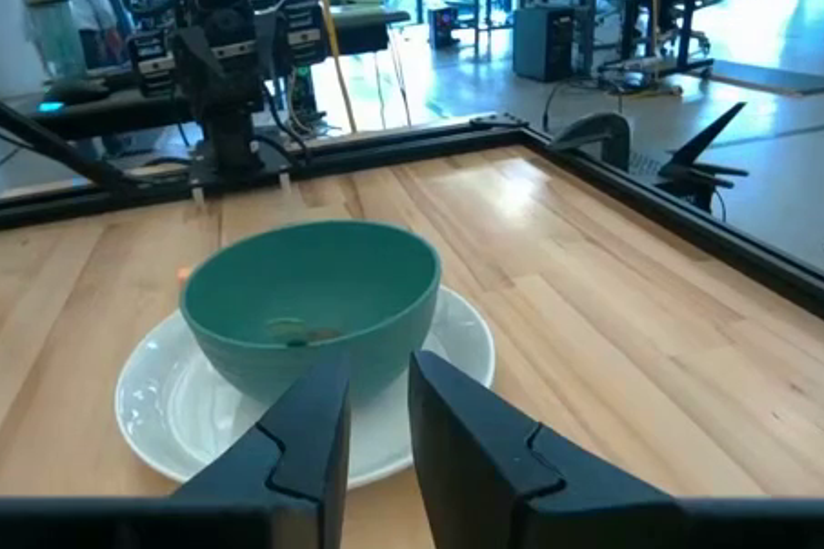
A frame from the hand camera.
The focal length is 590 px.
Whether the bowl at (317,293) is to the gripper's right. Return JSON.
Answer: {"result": false}
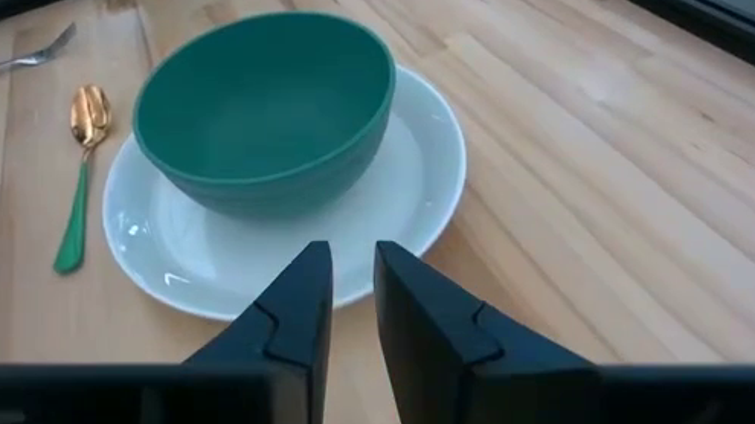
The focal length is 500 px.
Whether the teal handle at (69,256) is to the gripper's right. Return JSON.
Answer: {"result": false}
